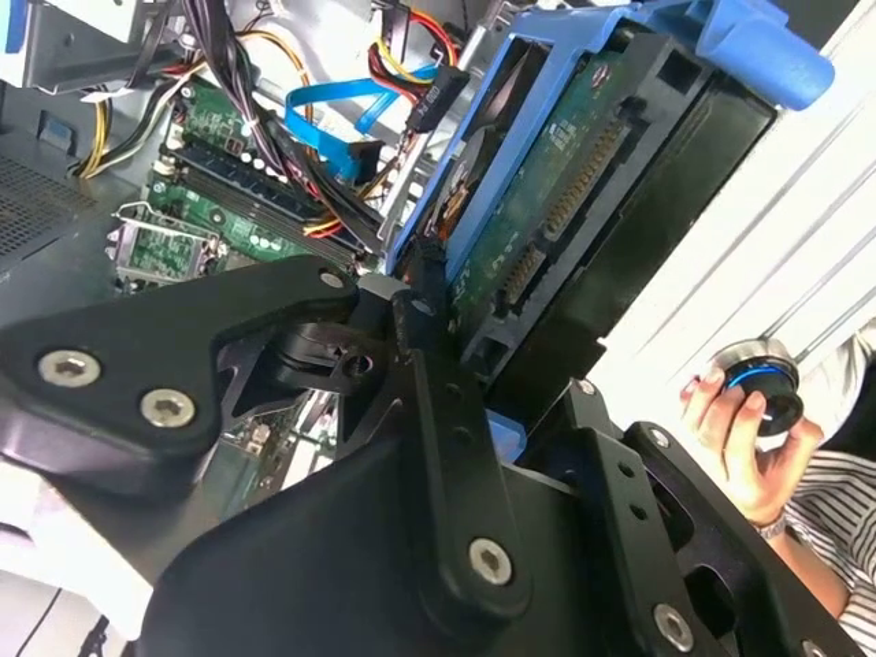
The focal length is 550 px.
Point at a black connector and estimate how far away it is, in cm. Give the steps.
Pixel: (452, 81)
Endpoints: (417, 132), (457, 69)
Size in the image = √((457 - 417)² + (132 - 69)²) = 75 px
Actual size ≈ 2.4 cm
Depth = focal length × actual size / size in the image = 550 × 2.4 / 75 = 17.6 cm
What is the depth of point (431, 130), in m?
0.190
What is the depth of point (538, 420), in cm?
11.8
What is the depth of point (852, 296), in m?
0.418
